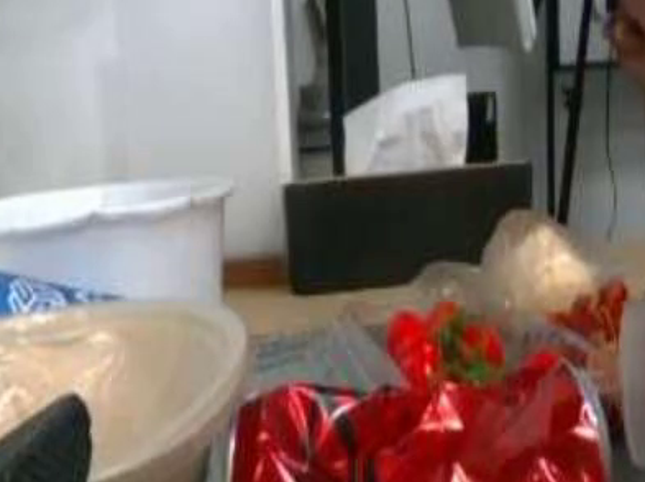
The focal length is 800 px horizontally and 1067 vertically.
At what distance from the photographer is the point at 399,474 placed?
27.3 cm

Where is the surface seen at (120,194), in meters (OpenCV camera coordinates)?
(-0.156, -0.026, 0.642)

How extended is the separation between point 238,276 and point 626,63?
1490 millimetres

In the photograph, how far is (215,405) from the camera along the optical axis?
0.23m

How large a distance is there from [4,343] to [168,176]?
0.43 meters

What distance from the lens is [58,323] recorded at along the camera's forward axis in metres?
0.37

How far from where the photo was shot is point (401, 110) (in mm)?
765

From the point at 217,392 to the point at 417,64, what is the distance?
8.623 feet

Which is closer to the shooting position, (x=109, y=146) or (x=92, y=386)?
(x=92, y=386)

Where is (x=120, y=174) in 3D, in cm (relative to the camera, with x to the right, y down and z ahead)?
(-19.6, -4.8, 80.8)

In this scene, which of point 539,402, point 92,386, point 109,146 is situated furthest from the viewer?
point 109,146

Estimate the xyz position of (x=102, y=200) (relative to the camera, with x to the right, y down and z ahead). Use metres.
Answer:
(-0.169, -0.022, 0.639)

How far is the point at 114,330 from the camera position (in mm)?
364

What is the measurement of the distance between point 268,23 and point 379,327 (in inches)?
11.50

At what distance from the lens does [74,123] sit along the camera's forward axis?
80.9cm

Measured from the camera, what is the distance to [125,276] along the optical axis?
0.46m

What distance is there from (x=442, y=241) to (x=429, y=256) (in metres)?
0.02

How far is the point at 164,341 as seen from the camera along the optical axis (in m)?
0.34

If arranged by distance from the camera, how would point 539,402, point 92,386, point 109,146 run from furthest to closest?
point 109,146 → point 92,386 → point 539,402

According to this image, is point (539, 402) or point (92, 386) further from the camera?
point (92, 386)

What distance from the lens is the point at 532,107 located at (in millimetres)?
2753

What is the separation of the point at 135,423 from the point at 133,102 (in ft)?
1.60
